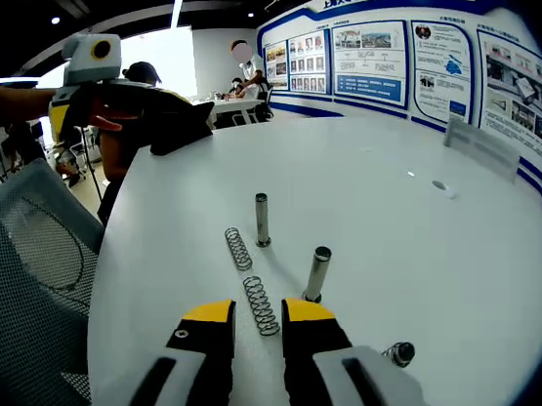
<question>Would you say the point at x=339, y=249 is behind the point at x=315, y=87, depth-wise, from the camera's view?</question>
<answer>no</answer>
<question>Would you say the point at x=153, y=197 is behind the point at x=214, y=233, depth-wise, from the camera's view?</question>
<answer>yes</answer>
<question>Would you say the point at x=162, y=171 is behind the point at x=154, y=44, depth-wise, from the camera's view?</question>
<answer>no</answer>
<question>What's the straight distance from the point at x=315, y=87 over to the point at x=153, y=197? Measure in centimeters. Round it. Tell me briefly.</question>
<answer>Best guess: 323 cm.</answer>
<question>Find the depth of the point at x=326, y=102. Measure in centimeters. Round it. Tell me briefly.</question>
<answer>277 cm or so.</answer>
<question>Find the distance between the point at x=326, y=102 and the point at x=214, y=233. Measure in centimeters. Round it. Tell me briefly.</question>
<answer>That's roughly 310 cm.</answer>
